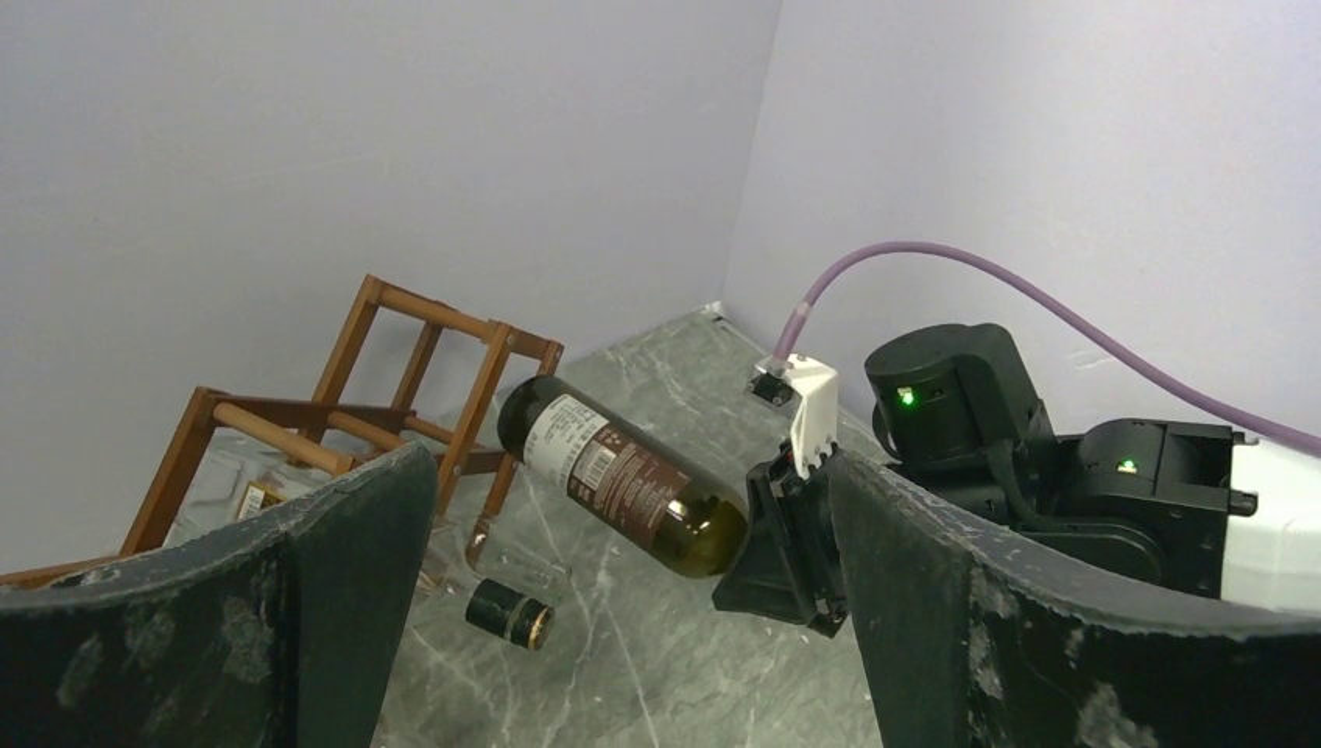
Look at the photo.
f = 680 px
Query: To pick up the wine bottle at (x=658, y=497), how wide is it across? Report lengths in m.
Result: About 0.068 metres.
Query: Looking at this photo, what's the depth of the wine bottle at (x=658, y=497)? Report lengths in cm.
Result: Looks like 45.6 centimetres.
